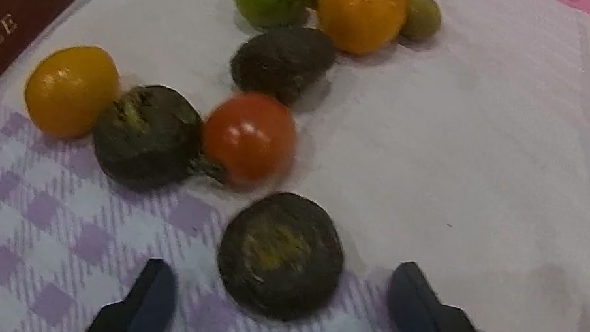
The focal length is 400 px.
For a viewer looking at a mirror reflection of this photo, which item sits on the right-hand side, the red tomato near column 252, row 133 or the orange fruit near column 74, row 83?
Answer: the orange fruit
Which side of the orange fruit near column 74, row 83 would I tap, left or right as seen in the image, to move it closer to the red tomato near column 252, row 133?
Answer: left
